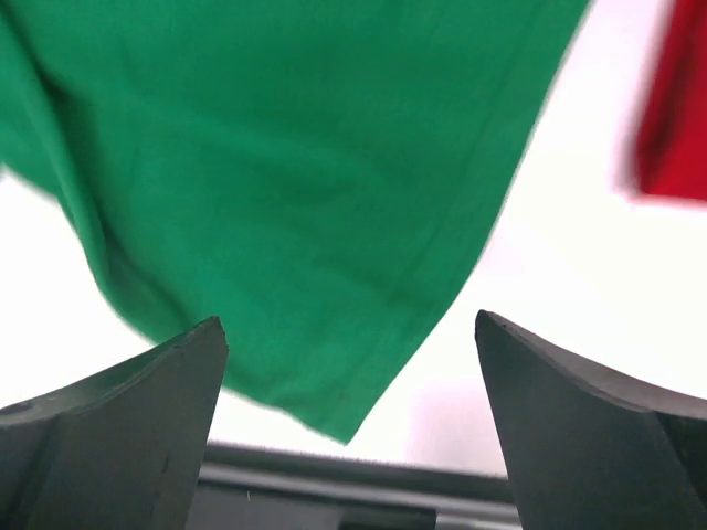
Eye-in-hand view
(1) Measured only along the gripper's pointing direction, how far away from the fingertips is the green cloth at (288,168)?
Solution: 10.5 centimeters
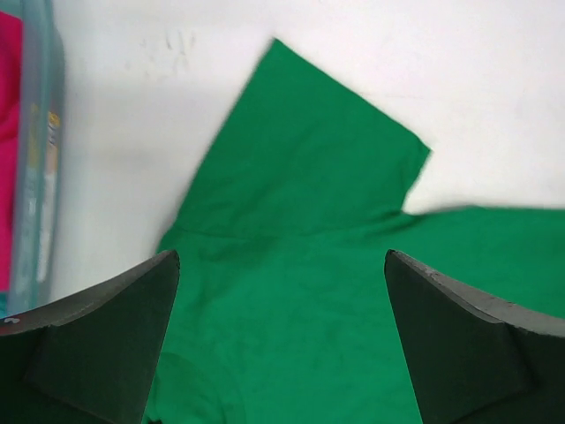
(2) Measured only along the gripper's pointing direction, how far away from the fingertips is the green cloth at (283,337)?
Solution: 3.7 centimeters
